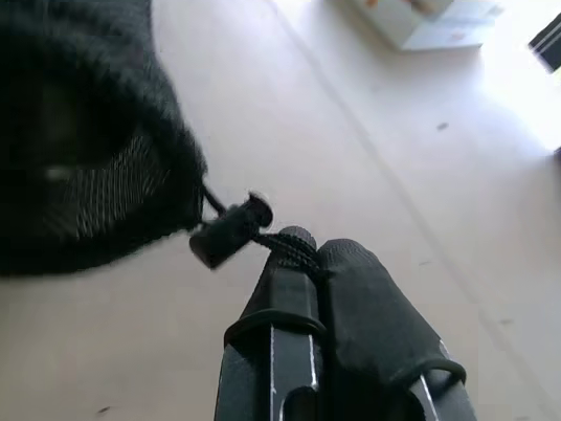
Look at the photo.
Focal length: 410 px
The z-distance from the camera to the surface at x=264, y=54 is 0.247 m.
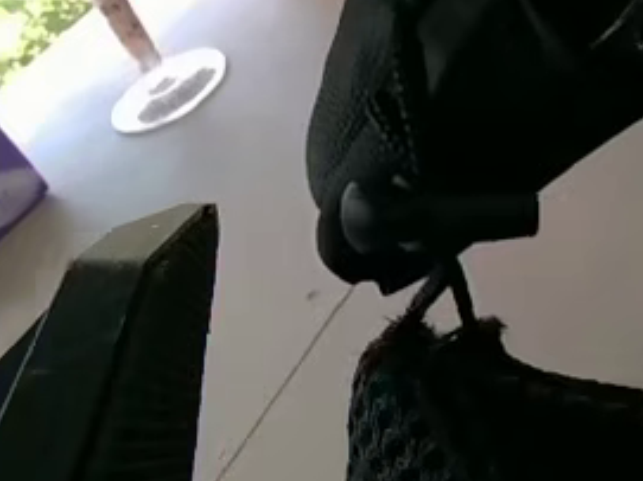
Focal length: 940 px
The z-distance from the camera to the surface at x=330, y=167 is 0.103 m.
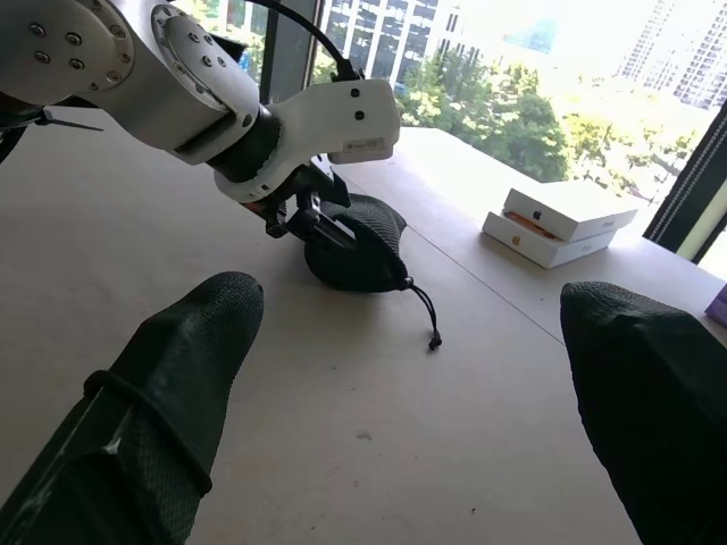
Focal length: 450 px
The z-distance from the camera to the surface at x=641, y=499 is 0.069 m.
